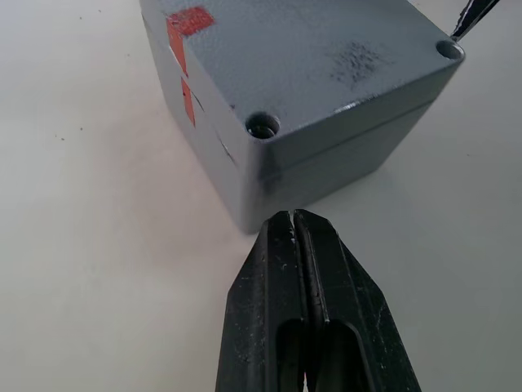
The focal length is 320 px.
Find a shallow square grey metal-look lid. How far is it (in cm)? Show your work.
Location: (296, 60)
Edges: (203, 67), (444, 67)
Span in pixels = 444 - 203 = 241 px
Physical span ~ 7.0 cm
Depth = focal length * physical span / span in pixels = 320 * 7.0 / 241 = 9.3 cm
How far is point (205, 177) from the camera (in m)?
0.145
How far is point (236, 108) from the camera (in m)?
0.080
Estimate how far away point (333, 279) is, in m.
0.063
